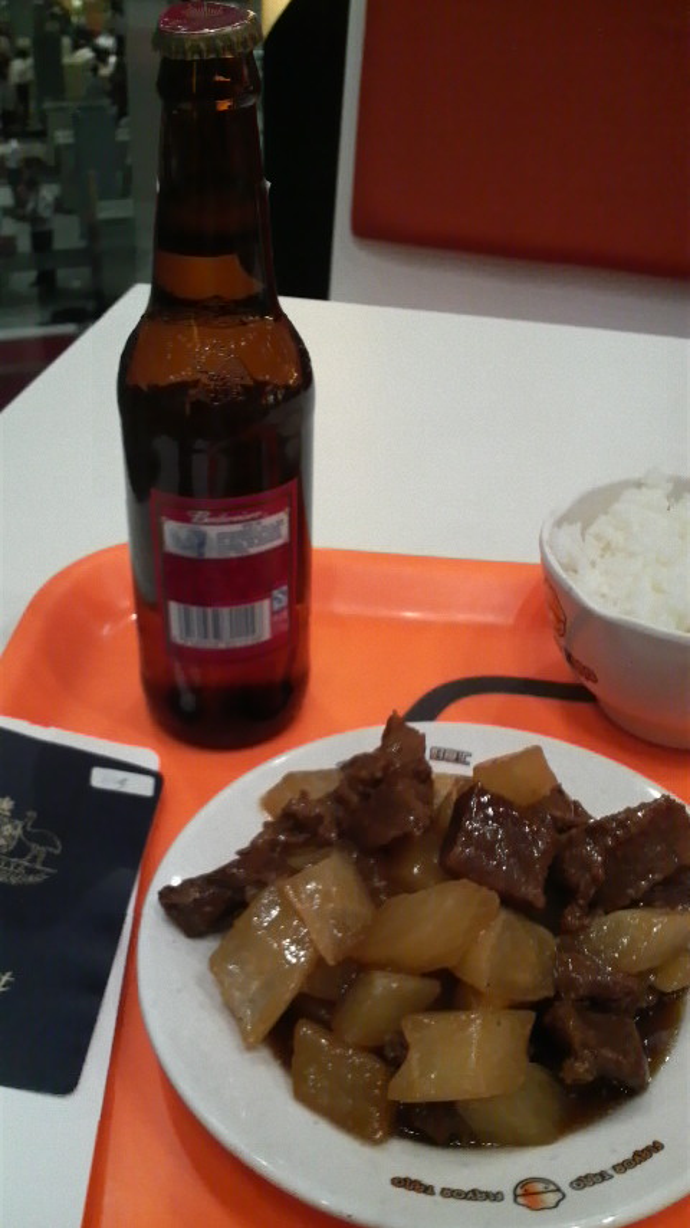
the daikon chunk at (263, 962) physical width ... 26 millimeters
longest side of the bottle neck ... 73 millimeters
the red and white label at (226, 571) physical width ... 50 millimeters
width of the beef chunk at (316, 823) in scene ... 31 millimeters
